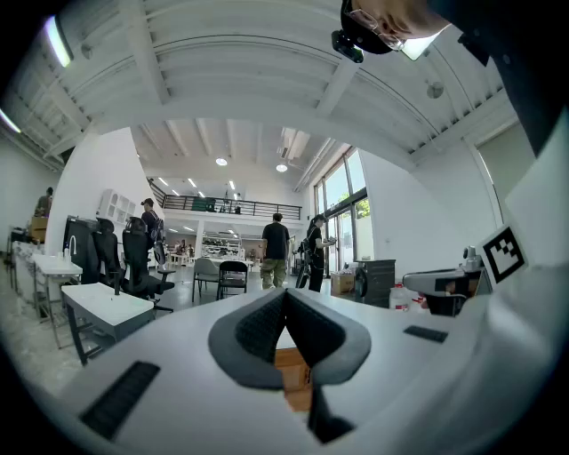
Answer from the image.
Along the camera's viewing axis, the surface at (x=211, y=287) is two hundred seventy-four centimetres out.
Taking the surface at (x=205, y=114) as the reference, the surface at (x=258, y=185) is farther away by five hundred seventy-seven centimetres.
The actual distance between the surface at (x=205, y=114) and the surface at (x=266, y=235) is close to two hundred eight centimetres.
